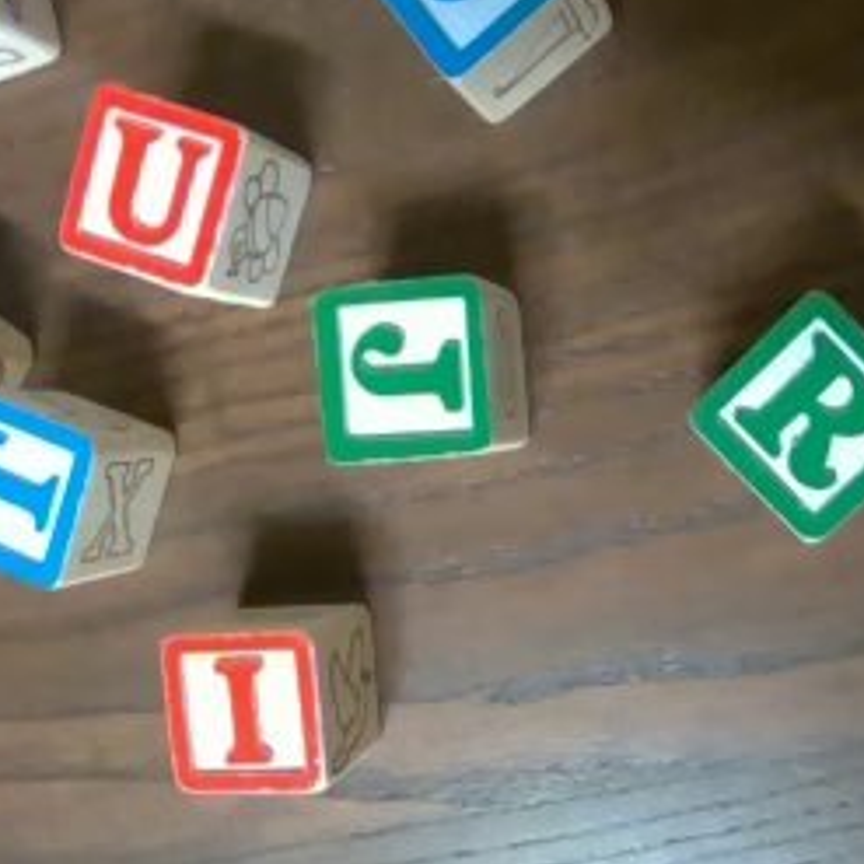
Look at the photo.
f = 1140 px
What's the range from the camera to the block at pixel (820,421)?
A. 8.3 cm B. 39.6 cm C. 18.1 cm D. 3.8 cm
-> C
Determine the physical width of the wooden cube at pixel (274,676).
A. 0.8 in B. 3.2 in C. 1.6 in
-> C
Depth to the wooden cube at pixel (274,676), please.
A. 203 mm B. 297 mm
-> A
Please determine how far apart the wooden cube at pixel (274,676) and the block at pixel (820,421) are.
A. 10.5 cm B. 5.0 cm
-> A
